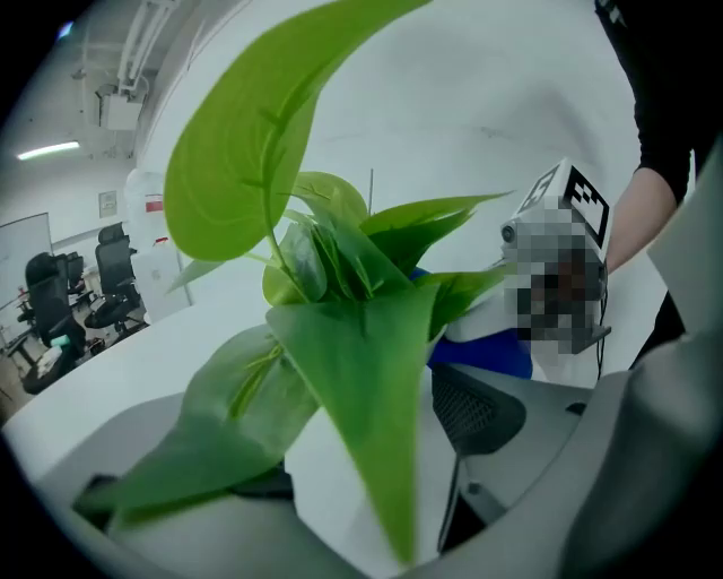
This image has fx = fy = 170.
Depth reading at the spot at (376, 176)? Use inches. Tell me briefly.

10.5 inches, roughly.

Depth reading at the spot at (351, 128)? Use inches. Tell me briefly.

9.8 inches, roughly.

Depth reading at the spot at (315, 152)? Use inches. Tell me briefly.

11.2 inches, roughly.

Depth reading at the spot at (421, 164)? Use inches. Tell me briefly.

9.2 inches, roughly.

Depth reading at the spot at (471, 171)? Use inches. Tell me briefly.

8.3 inches, roughly.

Depth reading at the spot at (313, 154)? Use inches. Tell me briefly.

11.4 inches, roughly.

